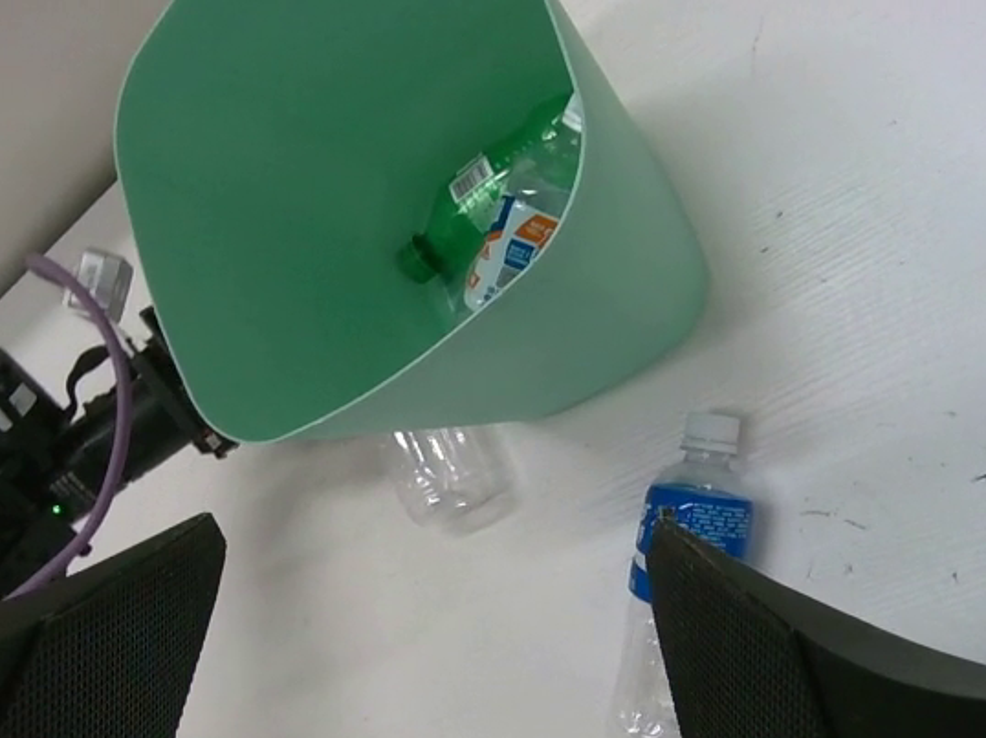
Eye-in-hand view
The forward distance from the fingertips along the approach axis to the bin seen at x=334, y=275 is 0.28 m.
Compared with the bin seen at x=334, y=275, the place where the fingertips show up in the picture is lower.
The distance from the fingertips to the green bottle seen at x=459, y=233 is 0.37 m.
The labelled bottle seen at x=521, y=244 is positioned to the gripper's right.
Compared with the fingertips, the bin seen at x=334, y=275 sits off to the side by 0.07 m to the left.
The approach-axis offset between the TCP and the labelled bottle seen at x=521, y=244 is 0.27 m.
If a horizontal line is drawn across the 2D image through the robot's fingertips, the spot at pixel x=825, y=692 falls below it.
